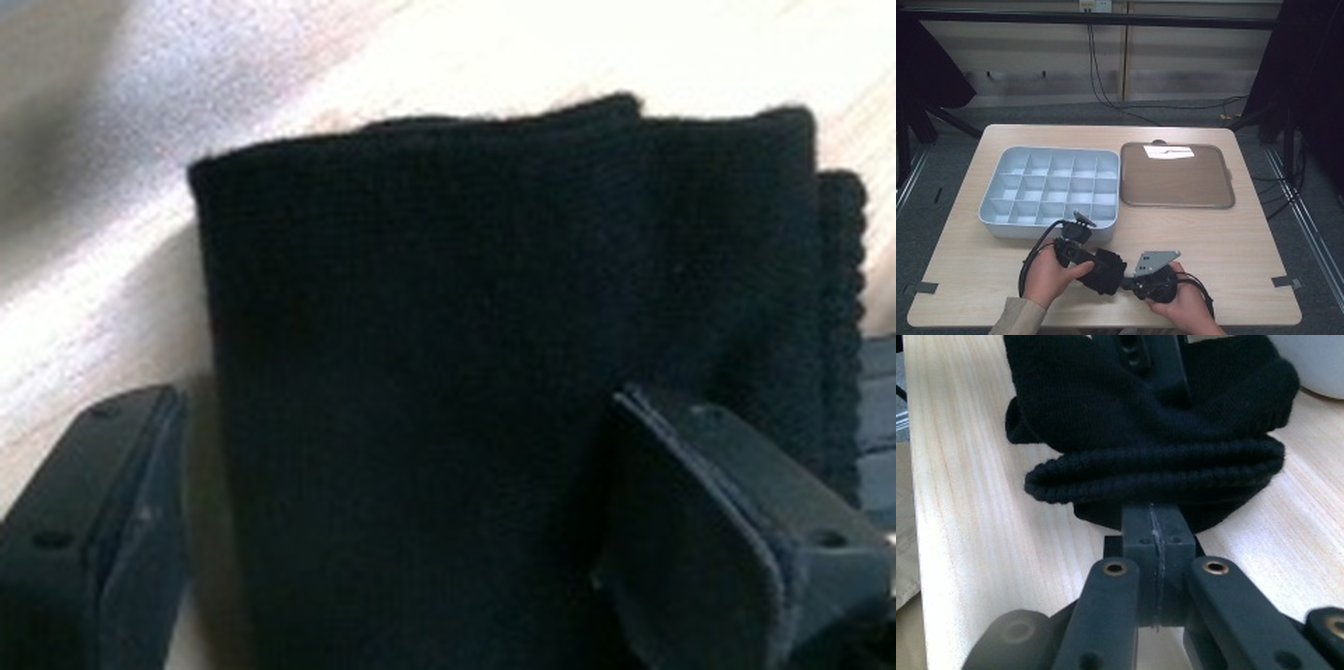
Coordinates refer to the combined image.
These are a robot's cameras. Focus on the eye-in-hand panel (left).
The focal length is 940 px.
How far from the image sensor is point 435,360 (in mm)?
88

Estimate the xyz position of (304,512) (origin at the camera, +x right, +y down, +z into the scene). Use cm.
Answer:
(-1.4, 1.7, 8.9)

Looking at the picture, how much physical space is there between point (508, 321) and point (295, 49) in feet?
0.20

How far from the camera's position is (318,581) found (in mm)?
89

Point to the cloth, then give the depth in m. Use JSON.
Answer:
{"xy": [430, 313], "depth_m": 0.087}

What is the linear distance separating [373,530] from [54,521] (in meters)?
0.03

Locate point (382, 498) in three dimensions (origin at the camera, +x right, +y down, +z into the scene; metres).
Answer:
(-0.006, 0.016, 0.090)

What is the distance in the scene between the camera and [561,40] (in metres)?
0.15

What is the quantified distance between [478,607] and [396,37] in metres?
0.08

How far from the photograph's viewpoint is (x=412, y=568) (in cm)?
9.1

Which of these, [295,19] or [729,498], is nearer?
[729,498]

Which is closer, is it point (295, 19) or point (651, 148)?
point (651, 148)

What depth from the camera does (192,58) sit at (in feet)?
0.39

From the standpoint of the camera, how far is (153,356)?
0.11 m

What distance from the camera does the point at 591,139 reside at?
8.7cm

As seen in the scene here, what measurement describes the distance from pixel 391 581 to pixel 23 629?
3.8 centimetres

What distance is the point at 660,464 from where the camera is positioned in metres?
0.09

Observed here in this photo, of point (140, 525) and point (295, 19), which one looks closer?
point (140, 525)
